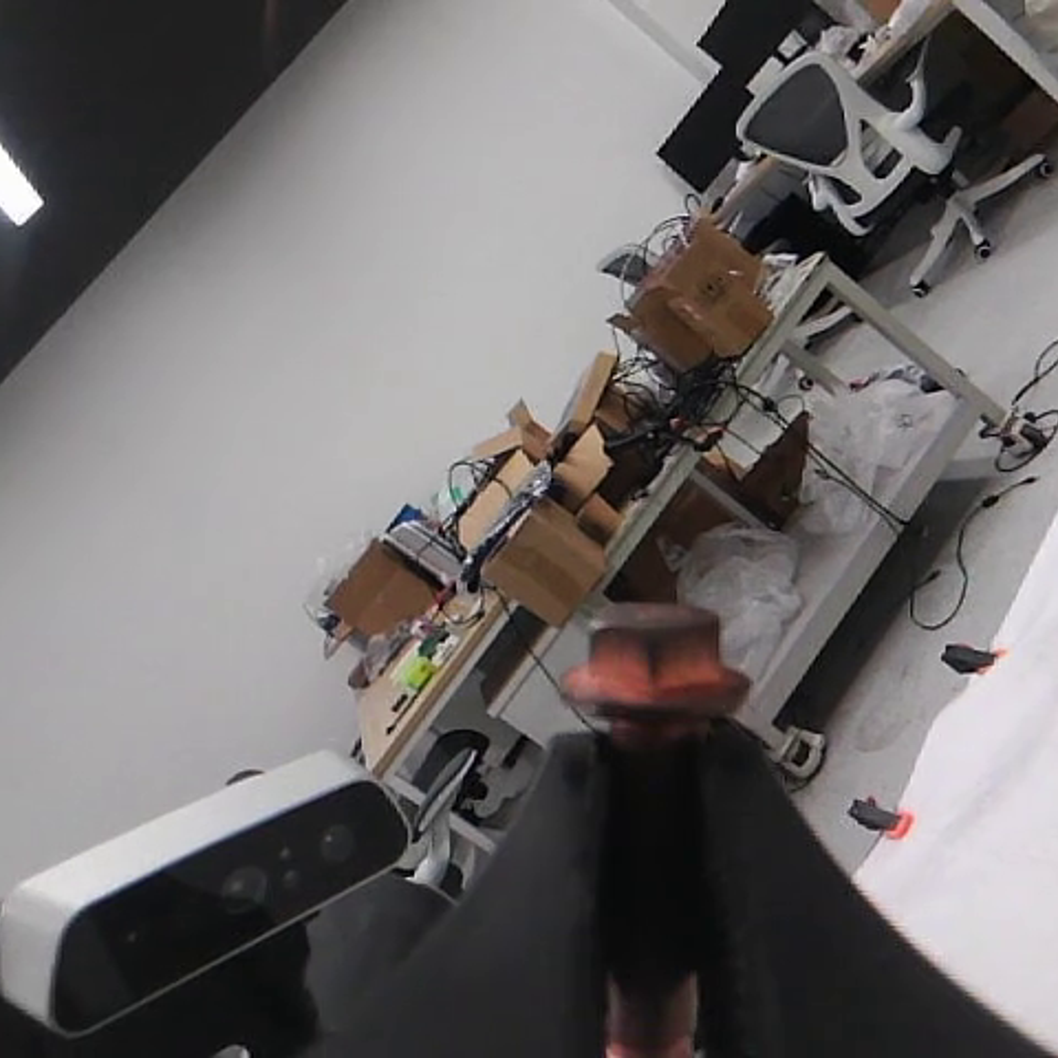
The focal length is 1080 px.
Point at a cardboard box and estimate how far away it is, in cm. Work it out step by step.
Position in the image: (549, 563)
Edge pixels: (509, 532), (588, 592)
Size in the image = √((588 − 509)² + (592 − 532)²) = 99 px
True size ≈ 22.2 cm
Distance = focal length × true size / size in the image = 1080 × 22.2 / 99 = 242.2 cm
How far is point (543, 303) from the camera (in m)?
4.05
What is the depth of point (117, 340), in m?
3.70
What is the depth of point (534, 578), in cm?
240.3
